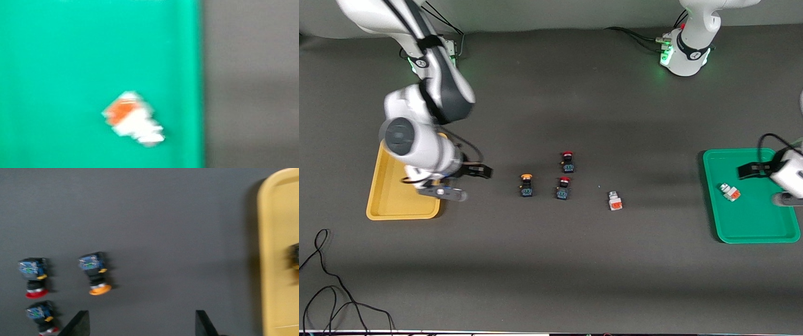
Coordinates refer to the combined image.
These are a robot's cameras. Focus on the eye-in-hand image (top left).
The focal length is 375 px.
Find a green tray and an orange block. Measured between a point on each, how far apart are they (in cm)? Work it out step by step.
Green tray: pixel (33, 65), depth: about 43.0 cm
Orange block: pixel (134, 119), depth: about 41.1 cm
Gap in the image plane: about 13.6 cm
Depth gap = 43.0 - 41.1 = 1.9 cm
Total distance = sqrt(gap in the image plane^2 + depth gap^2) = sqrt(13.6^2 + 1.9^2) = 13.7 cm
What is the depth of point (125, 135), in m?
0.448
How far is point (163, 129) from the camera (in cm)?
44.4
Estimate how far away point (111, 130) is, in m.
0.447
